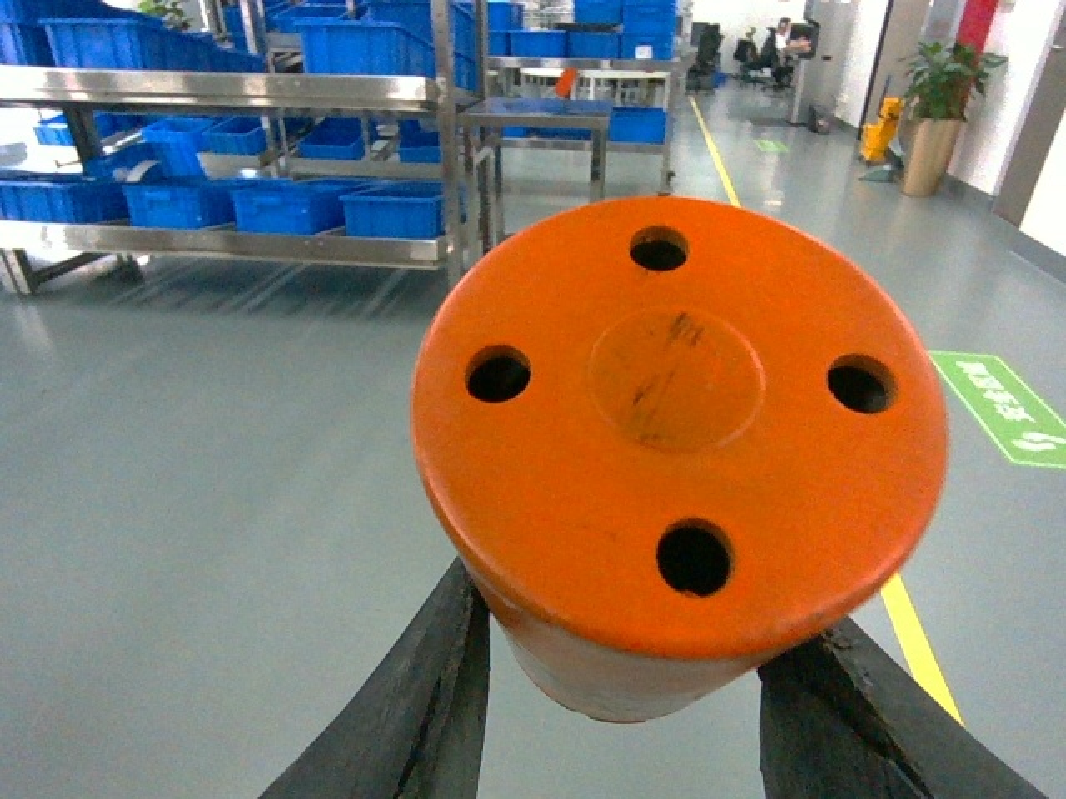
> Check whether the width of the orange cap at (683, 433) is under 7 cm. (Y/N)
Y
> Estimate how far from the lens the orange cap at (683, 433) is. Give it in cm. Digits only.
6.5
